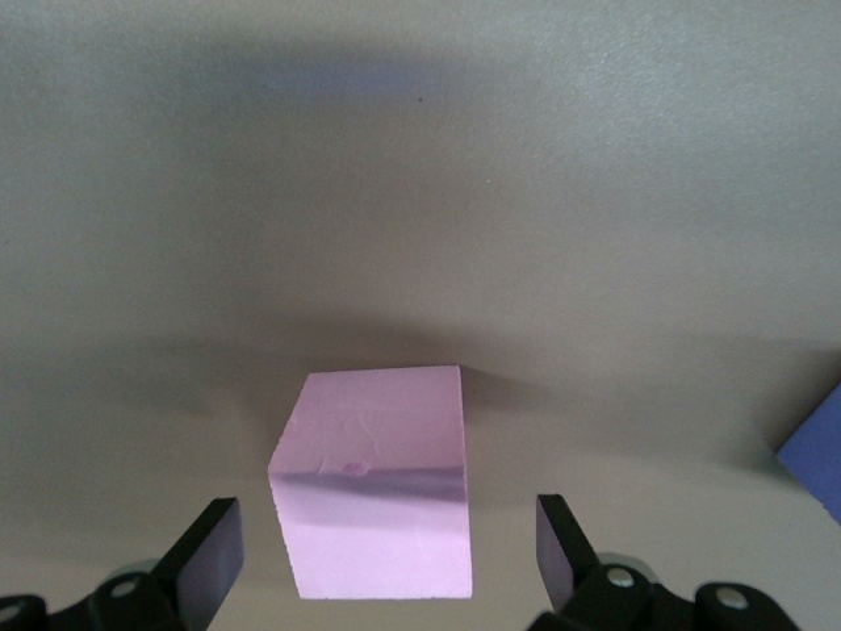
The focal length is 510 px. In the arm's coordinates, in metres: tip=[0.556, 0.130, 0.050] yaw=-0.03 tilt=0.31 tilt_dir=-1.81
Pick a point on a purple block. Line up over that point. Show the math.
Purple block: pixel (365, 467)
Going straight down, the gripper lands at: (390, 502)
Error right in the picture ≈ -0.006 m
Error up in the picture ≈ 0.021 m
Picture right, in the arm's axes = (cos(yaw), sin(yaw)) = (cos(-0.03), sin(-0.03)) = (1.000, -0.030)
Picture up, in the arm's axes = (-sin(yaw), cos(yaw)) = (0.030, 1.000)
Move = error right × picture right + error up × picture up = -0.006 × (1.000, -0.030) + 0.021 × (0.030, 1.000) = (-0.005, 0.021) m
Goal = tip + move = (0.556, 0.130) + (-0.005, 0.021) = (0.551, 0.151) m
Distance to move = √((-0.005)² + 0.021²) = 0.022 m
Lined up already (within 0.02 m)? 0.022 ≥ 0.02, so no
